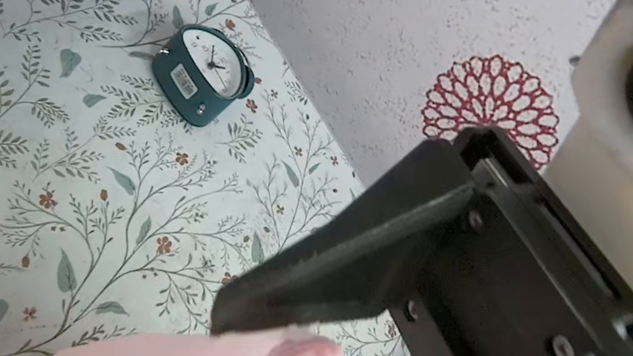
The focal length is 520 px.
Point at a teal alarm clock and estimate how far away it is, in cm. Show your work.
Location: (201, 69)
Opposite edges: (167, 96), (235, 46)
Size in pixels = sqrt((235 - 167)^2 + (96 - 46)^2) = 84 px
True size: about 8.7 cm
Depth = focal length * true size / size in pixels = 520 * 8.7 / 84 = 53.9 cm
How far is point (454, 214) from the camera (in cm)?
15.4
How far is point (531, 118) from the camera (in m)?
0.620
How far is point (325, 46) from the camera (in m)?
0.738
